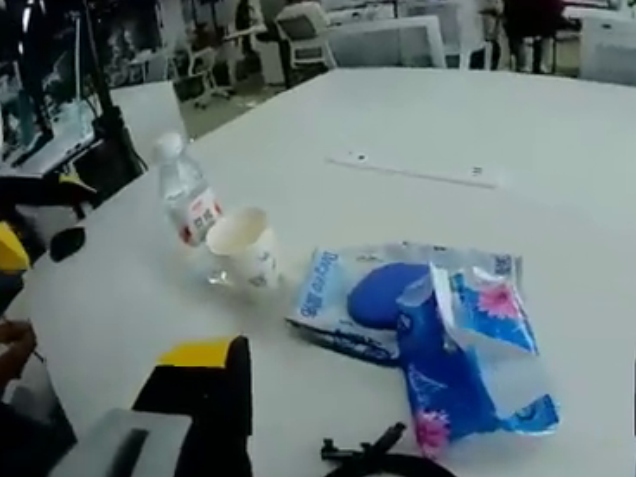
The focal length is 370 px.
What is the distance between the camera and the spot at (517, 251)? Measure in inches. Roughly 14.2 in from the viewpoint.
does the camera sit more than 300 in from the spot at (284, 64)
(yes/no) no
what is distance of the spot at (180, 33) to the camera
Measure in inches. Estimated at 196.4 in.
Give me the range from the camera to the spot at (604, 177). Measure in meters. Depth: 0.407 m.
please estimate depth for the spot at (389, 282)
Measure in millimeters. 362 mm from the camera.
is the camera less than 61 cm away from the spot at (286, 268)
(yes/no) yes
